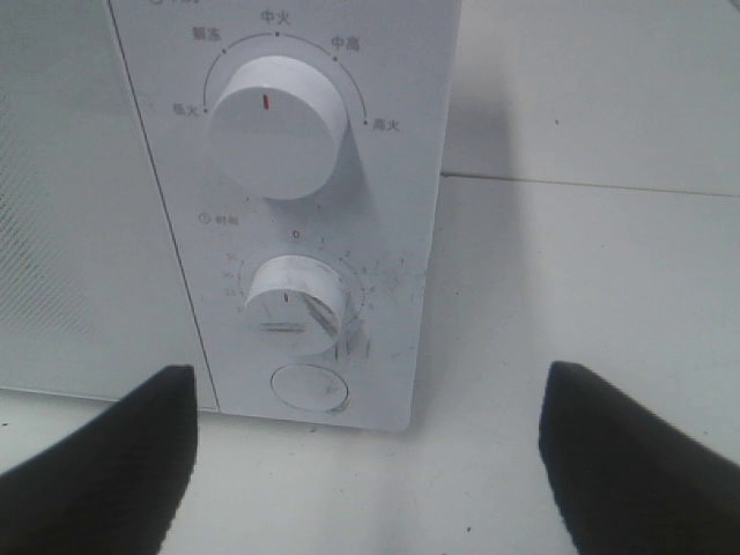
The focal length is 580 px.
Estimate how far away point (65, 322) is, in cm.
25.1
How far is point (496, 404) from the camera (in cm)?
31.4
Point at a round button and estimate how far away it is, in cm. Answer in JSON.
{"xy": [312, 387], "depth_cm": 26.1}
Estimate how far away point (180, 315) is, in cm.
23.8
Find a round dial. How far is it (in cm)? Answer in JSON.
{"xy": [279, 116], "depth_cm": 15.3}
